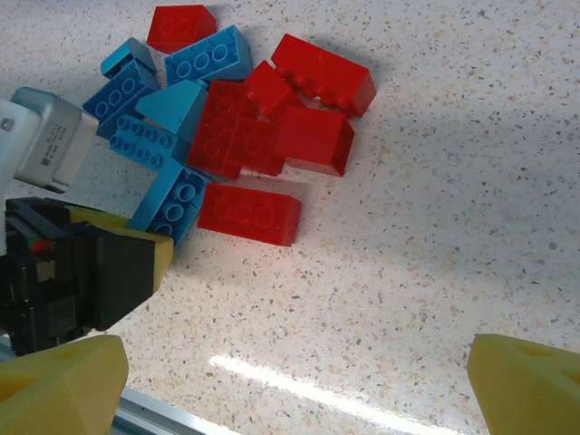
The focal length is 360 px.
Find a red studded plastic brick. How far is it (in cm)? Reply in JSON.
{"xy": [255, 215], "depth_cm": 22.7}
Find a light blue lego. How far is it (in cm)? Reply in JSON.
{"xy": [220, 56], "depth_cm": 25.9}
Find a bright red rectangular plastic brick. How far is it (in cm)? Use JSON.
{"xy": [314, 138], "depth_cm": 21.0}
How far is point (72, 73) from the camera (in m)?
0.347
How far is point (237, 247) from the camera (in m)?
0.255
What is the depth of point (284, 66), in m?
0.224
